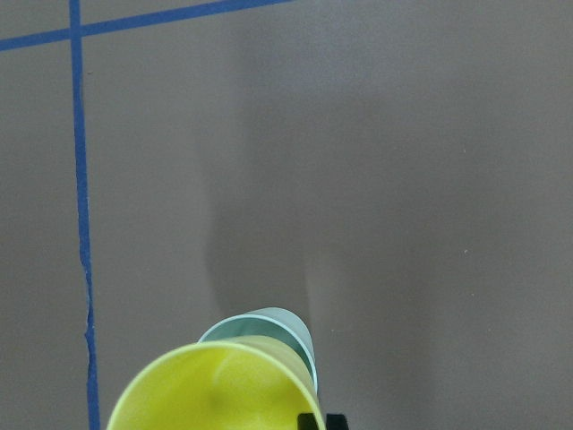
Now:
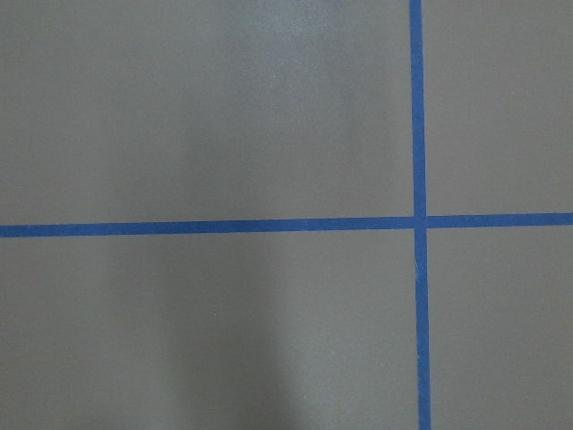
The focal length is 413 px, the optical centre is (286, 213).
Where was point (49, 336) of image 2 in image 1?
[186, 118]
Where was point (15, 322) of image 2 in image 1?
[152, 109]
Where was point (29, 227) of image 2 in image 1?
[160, 13]
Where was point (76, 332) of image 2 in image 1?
[213, 111]
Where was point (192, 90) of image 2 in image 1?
out of view
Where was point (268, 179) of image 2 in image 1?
out of view
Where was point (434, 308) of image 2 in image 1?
out of view
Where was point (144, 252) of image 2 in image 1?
[276, 22]
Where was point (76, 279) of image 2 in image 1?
[209, 59]
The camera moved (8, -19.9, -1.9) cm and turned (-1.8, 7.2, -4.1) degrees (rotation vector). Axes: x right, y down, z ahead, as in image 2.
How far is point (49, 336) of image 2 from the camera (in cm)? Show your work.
Same point in image 1: (186, 118)
Lens distortion: small
Corrected for the turn = (186, 118) rotated by (1.8, -7.2, 4.1) degrees = (136, 91)
Disparity in y = 91 − 336 = -245 px
Pixels from centre = 91 − 213 = -122 px
Depth = (focal length × move down − pixels from centre × move ahead) / disparity = (413 × (-19.9) − (-122) × (-1.9)) / (-245) = (-8218.7 − 231.8) / (-245) = -8450.5 / (-245) = 34.5 cm
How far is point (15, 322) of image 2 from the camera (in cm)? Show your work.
Same point in image 1: (152, 109)
Lens distortion: small
Corrected for the turn = (152, 109) rotated by (1.8, -7.2, 4.1) degrees = (99, 78)
Disparity in y = 78 − 322 = -244 px
Pixels from centre = 78 − 213 = -135 px
Depth = (focal length × move down − pixels from centre × move ahead) / disparity = (413 × (-19.9) − (-135) × (-1.9)) / (-244) = (-8218.7 − 256.5) / (-244) = -8475.2 / (-244) = 34.7 cm
